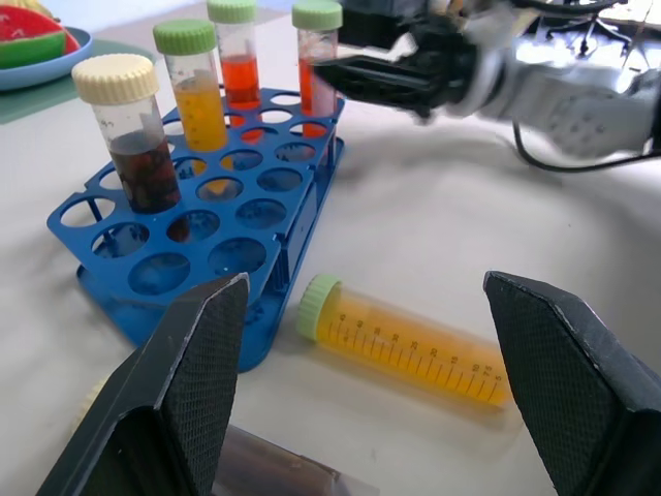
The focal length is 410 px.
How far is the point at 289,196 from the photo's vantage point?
237 millimetres

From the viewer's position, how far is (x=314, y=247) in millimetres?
269

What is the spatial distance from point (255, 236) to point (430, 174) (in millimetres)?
181

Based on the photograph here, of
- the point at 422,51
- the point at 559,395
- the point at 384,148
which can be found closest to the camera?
the point at 559,395

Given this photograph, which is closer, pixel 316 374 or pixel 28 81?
pixel 316 374

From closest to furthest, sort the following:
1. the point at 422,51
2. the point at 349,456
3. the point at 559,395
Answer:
the point at 559,395 → the point at 349,456 → the point at 422,51

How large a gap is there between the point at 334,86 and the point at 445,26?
8.8 centimetres

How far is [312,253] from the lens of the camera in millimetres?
265

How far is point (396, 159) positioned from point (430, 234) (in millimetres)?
98

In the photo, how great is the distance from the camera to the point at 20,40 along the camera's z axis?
0.42 meters

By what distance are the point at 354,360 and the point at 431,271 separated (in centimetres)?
8.0

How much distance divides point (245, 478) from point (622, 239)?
281 millimetres

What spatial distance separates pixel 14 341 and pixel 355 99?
24.9cm

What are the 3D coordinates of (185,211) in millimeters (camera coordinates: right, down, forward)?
(-80, -20, 226)

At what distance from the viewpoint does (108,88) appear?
0.577ft

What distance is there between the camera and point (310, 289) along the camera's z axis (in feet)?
0.66

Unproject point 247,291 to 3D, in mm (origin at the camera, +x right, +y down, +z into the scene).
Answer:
(-21, 11, 104)

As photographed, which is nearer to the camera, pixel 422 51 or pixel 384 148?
pixel 422 51

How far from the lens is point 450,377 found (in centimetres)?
18.5

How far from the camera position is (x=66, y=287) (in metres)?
0.24

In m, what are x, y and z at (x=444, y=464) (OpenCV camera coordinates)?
(0.048, 0.091, 0.170)

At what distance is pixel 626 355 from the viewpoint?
65 millimetres

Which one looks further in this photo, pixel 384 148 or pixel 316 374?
pixel 384 148
